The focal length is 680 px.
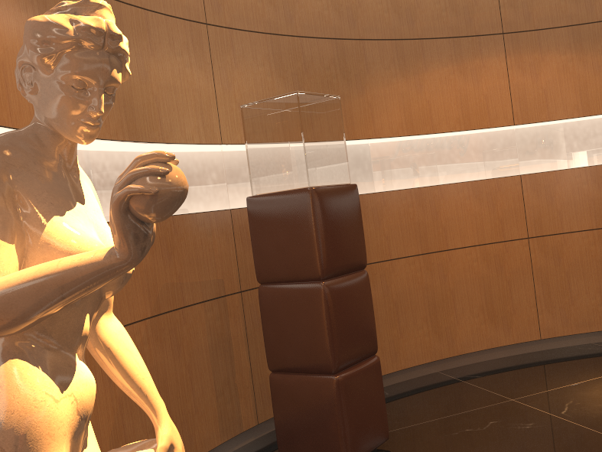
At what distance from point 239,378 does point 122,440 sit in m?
1.01

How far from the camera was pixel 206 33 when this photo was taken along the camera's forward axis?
418 centimetres

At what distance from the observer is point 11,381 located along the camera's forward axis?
3.74 ft

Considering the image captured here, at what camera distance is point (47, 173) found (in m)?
1.28

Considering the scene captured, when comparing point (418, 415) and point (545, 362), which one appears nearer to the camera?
point (418, 415)

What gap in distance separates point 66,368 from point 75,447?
148 millimetres

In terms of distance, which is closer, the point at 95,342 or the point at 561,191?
the point at 95,342

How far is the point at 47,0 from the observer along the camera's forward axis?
308 centimetres

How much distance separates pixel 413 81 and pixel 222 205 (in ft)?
6.49

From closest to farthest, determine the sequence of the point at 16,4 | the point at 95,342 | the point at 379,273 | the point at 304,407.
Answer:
the point at 95,342 < the point at 16,4 < the point at 304,407 < the point at 379,273

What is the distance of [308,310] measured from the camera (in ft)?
11.6

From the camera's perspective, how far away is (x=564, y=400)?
4.19 metres

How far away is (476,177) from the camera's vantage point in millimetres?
5352

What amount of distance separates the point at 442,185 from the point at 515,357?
59.3 inches

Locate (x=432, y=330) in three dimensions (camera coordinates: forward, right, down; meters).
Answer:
(5.21, 1.02, 0.80)

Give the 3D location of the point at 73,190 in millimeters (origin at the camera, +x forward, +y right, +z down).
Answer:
(1319, -436, -69)

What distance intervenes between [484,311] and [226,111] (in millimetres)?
2620

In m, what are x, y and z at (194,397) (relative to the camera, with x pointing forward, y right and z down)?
(3.81, -0.59, 0.95)

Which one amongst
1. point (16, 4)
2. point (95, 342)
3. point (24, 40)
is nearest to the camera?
point (24, 40)

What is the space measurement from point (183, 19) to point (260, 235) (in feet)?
4.61

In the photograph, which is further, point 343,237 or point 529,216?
point 529,216

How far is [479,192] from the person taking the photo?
5353 mm

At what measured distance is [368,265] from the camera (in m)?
4.97
